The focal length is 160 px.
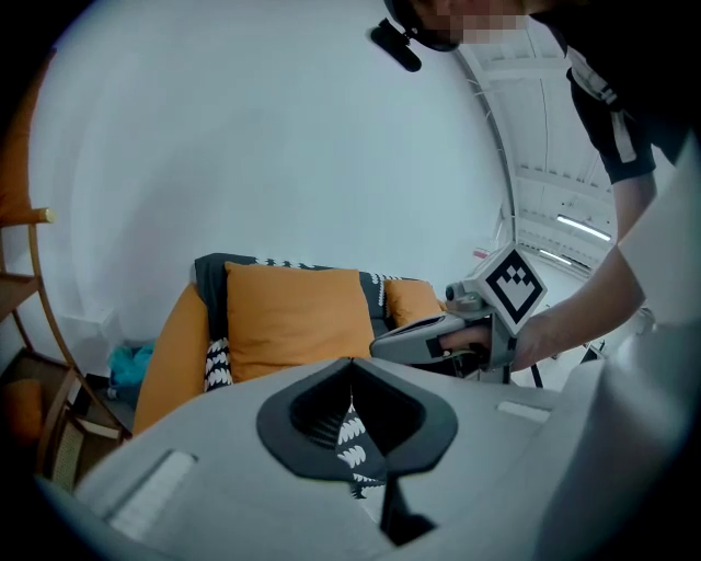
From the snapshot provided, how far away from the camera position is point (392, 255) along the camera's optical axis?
98.9 centimetres

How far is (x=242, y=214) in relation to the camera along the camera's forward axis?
1.667 ft

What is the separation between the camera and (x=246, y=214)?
517mm

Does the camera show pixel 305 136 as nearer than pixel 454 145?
Yes

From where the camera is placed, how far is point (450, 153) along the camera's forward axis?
98.3cm

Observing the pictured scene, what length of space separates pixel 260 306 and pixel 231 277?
13.1 cm

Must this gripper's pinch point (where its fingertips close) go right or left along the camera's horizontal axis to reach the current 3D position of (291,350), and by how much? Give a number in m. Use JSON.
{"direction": "left", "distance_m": 0.171}

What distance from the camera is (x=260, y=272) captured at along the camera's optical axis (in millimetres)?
482

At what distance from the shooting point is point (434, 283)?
1437 millimetres

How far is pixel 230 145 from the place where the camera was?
39.4 centimetres

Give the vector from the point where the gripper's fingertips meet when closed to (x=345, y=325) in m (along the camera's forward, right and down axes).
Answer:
(0.457, -0.022, 0.118)

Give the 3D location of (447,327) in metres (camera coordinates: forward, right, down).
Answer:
(0.144, 0.096, 0.048)

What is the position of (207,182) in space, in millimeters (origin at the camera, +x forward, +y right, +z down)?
(401, -473, -318)

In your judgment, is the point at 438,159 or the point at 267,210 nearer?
the point at 267,210

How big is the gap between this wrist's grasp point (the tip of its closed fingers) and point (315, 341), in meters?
0.414

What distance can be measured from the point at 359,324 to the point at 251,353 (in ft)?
1.235

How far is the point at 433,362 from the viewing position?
146mm

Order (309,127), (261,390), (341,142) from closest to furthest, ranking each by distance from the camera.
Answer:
(261,390), (309,127), (341,142)

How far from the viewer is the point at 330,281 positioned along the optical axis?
2.013 feet

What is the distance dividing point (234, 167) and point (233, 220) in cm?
18.9

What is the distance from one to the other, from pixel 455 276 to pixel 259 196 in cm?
195.6

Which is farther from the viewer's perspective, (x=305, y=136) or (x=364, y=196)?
(x=364, y=196)

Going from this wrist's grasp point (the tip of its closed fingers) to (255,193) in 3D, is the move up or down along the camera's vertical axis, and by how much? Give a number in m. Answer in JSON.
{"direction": "up", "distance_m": 0.356}

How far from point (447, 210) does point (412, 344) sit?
140.3 cm

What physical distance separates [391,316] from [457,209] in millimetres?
1150

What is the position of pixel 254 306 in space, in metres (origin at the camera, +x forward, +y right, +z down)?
(0.428, -0.270, 0.082)

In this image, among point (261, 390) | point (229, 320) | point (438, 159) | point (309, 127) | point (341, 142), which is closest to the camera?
point (261, 390)
